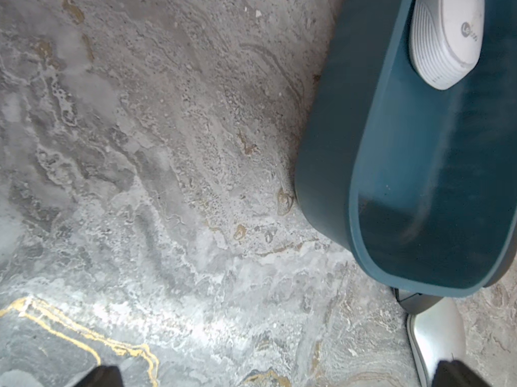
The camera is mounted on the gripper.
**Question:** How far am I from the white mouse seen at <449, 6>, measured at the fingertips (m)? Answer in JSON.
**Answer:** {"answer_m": 0.221}

